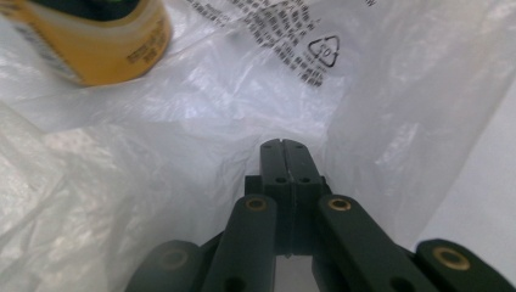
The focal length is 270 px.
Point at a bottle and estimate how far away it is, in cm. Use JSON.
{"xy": [91, 41], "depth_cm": 10.0}
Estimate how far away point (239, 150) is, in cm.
12.2
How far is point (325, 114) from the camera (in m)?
0.139
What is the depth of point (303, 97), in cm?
13.4
